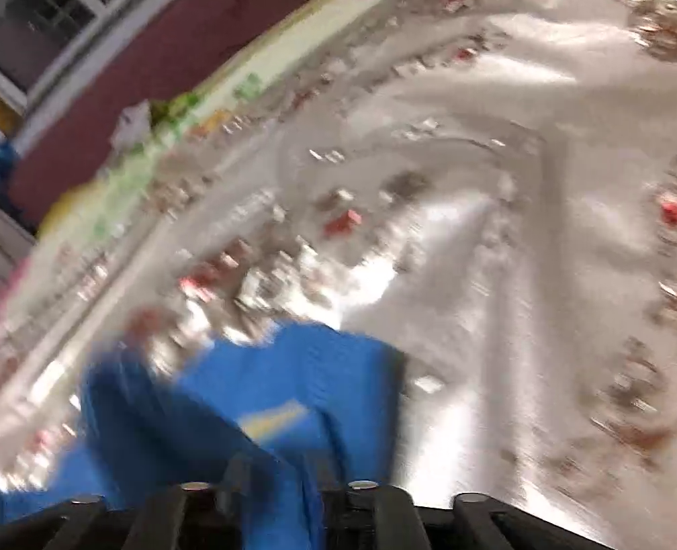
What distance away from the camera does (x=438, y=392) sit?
0.236m

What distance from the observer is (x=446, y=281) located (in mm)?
279

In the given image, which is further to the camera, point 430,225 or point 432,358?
point 430,225

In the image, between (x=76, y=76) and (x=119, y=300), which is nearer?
(x=119, y=300)

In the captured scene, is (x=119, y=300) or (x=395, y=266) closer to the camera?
(x=395, y=266)

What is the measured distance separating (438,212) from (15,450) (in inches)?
21.61

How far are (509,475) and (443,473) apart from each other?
33 millimetres

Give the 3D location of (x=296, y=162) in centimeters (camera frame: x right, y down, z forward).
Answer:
(-4.2, -11.9, 51.9)

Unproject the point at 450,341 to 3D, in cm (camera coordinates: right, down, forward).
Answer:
(5.8, 3.3, 25.2)

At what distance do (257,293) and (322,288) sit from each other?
6.7 centimetres

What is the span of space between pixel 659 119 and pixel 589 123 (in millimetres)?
49

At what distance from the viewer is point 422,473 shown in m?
0.212

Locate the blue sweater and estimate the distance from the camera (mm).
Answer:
(274, 389), 301 mm

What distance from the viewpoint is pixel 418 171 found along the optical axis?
1.210 feet

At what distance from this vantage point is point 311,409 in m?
0.267

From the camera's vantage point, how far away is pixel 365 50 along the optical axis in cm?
61.3

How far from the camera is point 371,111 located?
0.486 metres

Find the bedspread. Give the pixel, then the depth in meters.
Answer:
[542,215], 0.257 meters

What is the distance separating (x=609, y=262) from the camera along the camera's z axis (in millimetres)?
221
